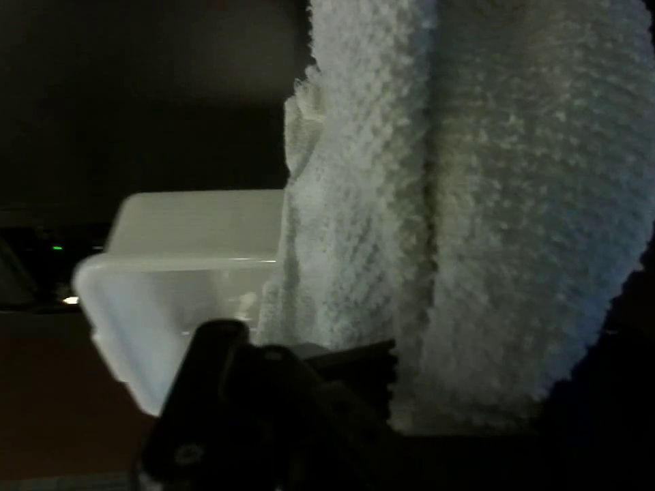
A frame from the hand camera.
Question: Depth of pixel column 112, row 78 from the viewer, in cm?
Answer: 33 centimetres

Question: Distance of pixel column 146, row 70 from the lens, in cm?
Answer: 33 centimetres

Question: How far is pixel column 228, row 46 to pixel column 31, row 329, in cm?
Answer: 43 centimetres

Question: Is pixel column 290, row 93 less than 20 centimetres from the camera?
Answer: no

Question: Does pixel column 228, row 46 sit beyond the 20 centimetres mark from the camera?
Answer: yes

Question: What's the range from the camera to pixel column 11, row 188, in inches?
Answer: 16 inches

